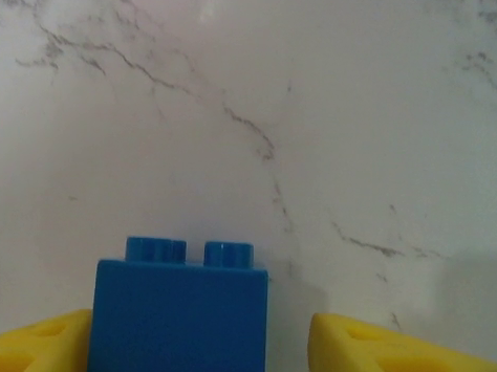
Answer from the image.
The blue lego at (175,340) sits 22 millimetres from the gripper's fingertips.
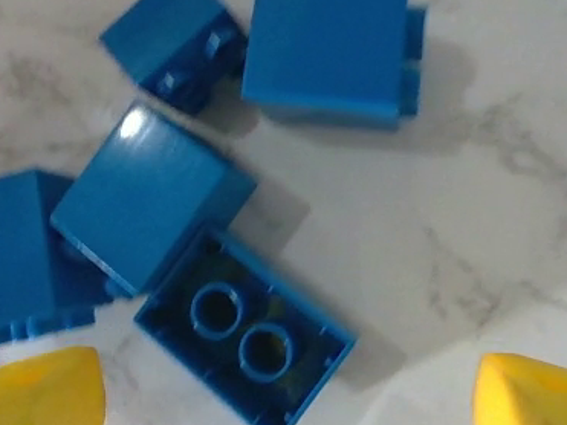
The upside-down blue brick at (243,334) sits 64 millimetres from the gripper's fingertips.
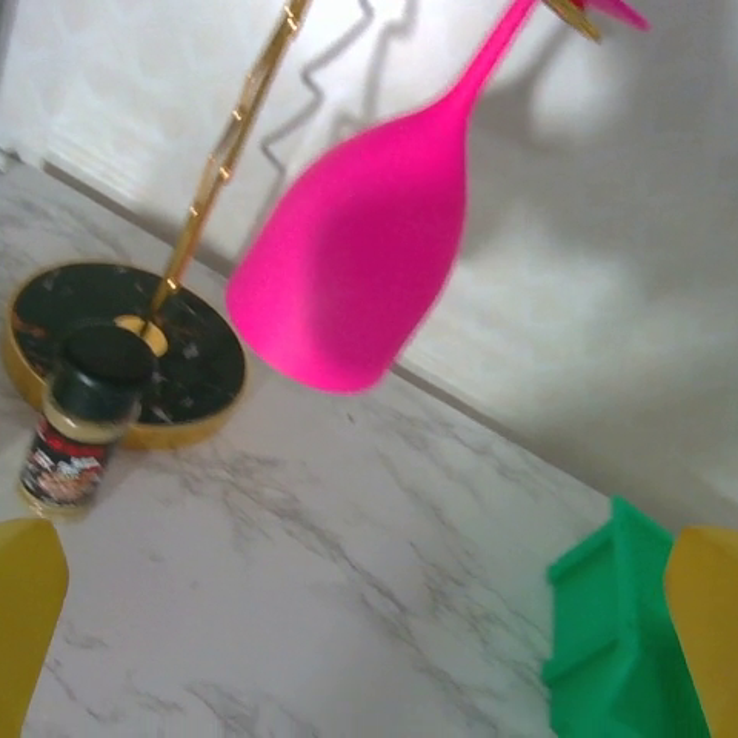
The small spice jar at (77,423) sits 202 millimetres from the gripper's fingertips.
